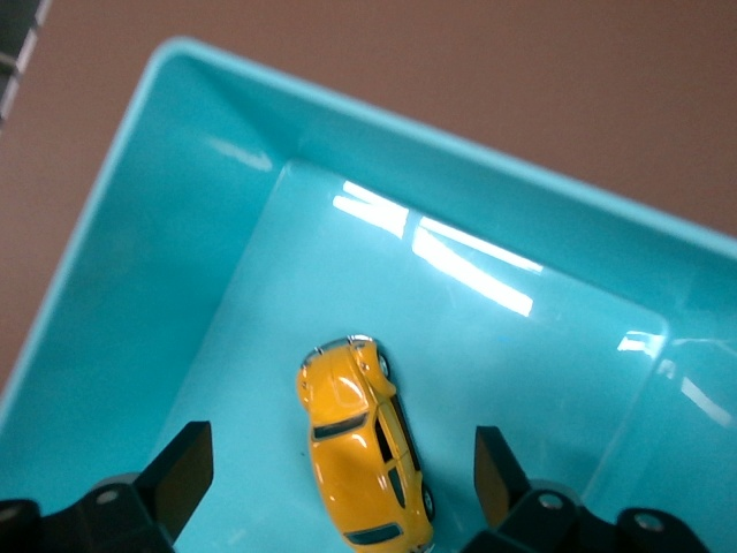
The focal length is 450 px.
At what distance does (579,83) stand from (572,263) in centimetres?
9.9

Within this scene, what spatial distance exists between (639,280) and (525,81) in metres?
0.123

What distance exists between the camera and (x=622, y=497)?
0.652ft

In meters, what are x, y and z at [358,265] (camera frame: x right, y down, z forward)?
(-0.007, -0.009, 0.251)

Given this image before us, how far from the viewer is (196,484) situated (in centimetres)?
13.8

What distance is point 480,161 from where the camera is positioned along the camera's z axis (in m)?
0.136

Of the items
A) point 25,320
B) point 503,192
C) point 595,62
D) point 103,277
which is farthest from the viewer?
point 25,320

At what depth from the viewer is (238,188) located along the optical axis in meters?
0.243

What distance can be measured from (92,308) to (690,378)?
0.254 metres

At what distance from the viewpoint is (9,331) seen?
1.068 feet

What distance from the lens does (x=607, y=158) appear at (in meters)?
0.218

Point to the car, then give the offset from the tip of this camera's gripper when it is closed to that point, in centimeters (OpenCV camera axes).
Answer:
[362,454], offset (0.6, 2.0, 4.7)

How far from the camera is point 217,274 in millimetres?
258

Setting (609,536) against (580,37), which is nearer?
(609,536)

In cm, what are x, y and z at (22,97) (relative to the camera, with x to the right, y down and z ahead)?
(-27.1, -14.2, 34.3)

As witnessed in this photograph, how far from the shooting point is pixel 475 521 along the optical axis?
22.3 cm

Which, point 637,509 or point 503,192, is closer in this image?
point 637,509

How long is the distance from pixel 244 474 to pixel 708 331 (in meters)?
0.243
